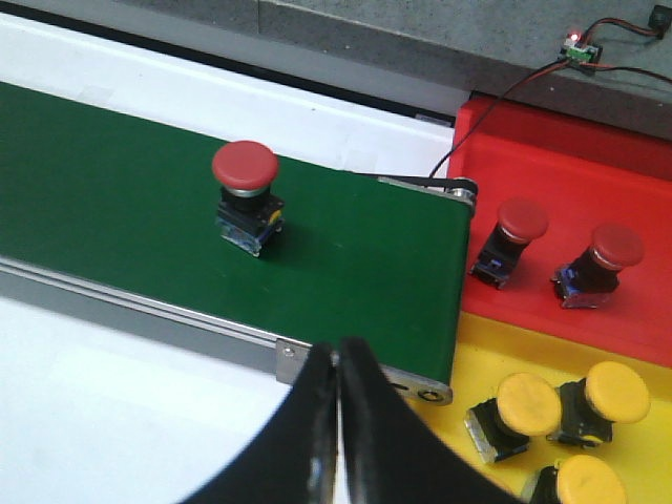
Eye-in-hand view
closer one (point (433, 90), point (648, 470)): Point (648, 470)
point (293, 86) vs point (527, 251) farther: Point (293, 86)
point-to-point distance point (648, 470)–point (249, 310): 0.297 meters
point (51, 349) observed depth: 0.375 meters
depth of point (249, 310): 0.330 meters
